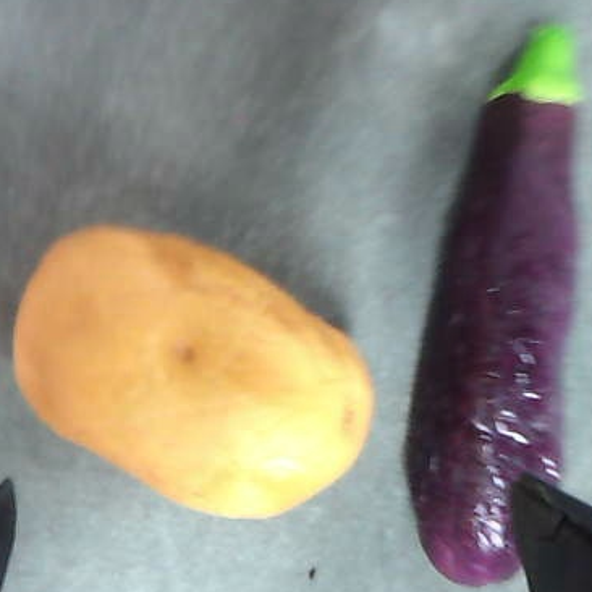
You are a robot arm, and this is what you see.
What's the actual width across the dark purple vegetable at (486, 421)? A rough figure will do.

~4 cm

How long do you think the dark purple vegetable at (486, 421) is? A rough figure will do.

~15 cm

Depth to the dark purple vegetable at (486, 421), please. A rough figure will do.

~20 cm

